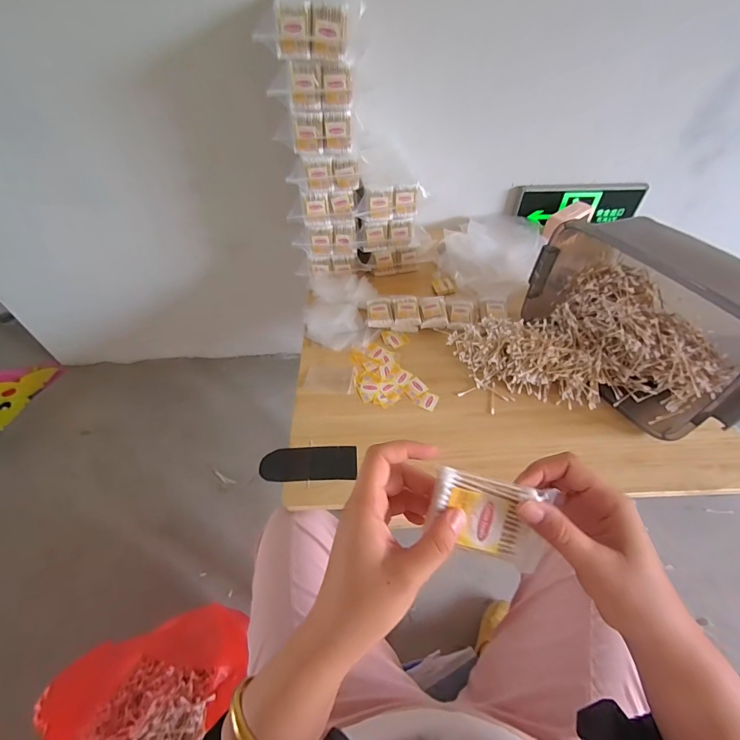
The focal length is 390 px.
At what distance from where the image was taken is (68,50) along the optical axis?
119.7 cm

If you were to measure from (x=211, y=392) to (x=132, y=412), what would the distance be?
268mm

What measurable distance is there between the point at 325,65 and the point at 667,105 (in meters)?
0.894

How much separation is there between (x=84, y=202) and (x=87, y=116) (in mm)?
261

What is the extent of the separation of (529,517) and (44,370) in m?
1.733

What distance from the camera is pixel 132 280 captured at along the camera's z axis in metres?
1.437

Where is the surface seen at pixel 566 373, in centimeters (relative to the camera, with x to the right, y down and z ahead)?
(36.4, 0.7, 72.0)

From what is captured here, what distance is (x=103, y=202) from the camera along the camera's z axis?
1.322 metres

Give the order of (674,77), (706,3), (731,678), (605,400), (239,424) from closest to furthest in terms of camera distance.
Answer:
(731,678)
(605,400)
(706,3)
(674,77)
(239,424)

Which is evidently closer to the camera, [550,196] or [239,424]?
[550,196]

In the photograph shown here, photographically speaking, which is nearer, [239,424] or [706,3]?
[706,3]

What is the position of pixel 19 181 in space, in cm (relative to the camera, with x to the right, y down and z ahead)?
(-103.5, -55.7, 114.9)

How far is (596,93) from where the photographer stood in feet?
3.218

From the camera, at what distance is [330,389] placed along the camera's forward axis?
0.778m

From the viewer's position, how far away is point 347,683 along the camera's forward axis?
44.5 centimetres

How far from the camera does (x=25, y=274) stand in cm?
123.2

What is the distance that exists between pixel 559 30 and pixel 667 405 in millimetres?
881

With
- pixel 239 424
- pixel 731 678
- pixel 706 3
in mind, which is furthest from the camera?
pixel 239 424

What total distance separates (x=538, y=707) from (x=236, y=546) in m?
0.865

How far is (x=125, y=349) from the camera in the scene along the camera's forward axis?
1490 millimetres

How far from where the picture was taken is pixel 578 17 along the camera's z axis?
874 millimetres

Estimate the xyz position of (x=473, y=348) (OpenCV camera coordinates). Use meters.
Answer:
(0.208, -0.042, 0.784)

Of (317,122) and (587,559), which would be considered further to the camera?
(317,122)
